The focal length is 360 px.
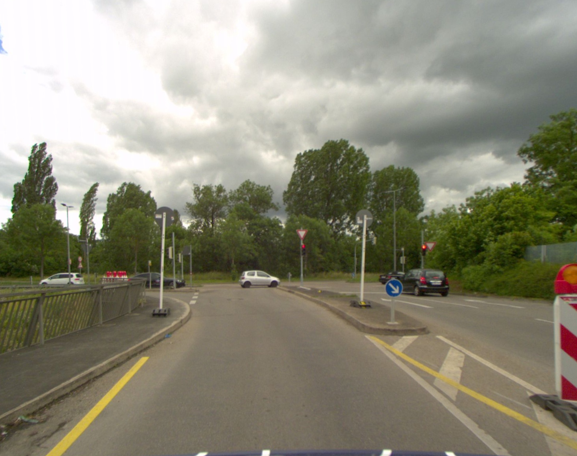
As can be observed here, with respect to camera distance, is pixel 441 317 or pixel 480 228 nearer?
pixel 441 317

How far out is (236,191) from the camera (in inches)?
2665

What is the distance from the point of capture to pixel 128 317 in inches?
395

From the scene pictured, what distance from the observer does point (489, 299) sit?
1582 centimetres

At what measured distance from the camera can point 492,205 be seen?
23.2 meters

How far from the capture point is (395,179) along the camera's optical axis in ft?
260

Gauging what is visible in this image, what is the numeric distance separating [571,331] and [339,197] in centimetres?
5713

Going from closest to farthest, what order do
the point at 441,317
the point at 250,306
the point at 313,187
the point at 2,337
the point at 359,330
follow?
1. the point at 2,337
2. the point at 359,330
3. the point at 441,317
4. the point at 250,306
5. the point at 313,187

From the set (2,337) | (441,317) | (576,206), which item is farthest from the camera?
(576,206)

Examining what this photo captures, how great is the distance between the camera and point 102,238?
2710 inches

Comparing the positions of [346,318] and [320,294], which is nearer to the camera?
[346,318]

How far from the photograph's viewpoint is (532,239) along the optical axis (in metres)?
19.4

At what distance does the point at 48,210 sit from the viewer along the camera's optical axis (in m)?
43.0

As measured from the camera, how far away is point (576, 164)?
28900 mm

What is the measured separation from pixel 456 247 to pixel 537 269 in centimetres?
749

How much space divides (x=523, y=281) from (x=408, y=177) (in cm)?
6668

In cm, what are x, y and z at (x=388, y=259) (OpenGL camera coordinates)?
(2021, -681, -7537)

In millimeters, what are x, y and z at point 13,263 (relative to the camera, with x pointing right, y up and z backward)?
(-42133, -5297, -51772)

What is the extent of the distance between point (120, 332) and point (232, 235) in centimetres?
3729

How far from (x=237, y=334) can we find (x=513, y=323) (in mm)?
6727

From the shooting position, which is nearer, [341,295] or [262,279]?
[341,295]

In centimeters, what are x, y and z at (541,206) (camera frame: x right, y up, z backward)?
(1523, 115, -2314)

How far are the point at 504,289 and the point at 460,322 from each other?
36.8 ft
